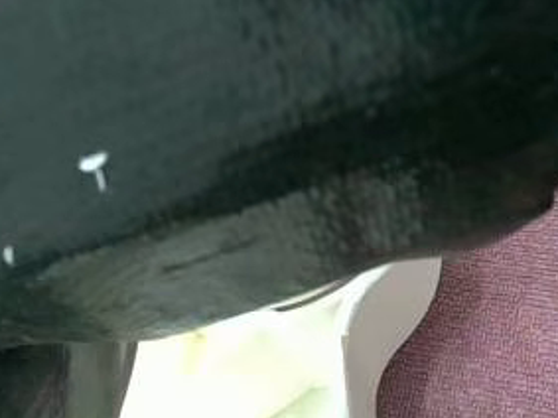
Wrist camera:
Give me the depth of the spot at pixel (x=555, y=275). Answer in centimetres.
Seen from the camera, the spot at pixel (x=555, y=275) lies at a depth of 18.0 centimetres.

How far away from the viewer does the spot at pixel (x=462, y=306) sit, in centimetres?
Measured from the camera, the spot at pixel (x=462, y=306) is 18.4 centimetres away.

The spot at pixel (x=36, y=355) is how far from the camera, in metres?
The distance from the camera to the spot at pixel (x=36, y=355) is 0.071 metres.

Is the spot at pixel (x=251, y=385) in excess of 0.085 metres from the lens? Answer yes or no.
Yes.

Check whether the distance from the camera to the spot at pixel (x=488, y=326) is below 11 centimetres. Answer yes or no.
No.

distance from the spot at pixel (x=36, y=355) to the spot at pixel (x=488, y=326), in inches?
Between the spot at pixel (x=36, y=355) and the spot at pixel (x=488, y=326), the distance is 5.1 inches.

